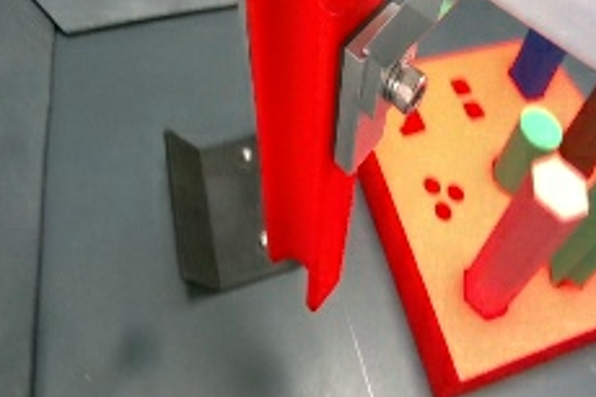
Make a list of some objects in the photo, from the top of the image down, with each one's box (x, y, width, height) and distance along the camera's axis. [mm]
1. green peg: [495, 106, 67, 89], 312 mm
2. black metal bracket: [166, 130, 129, 161], 387 mm

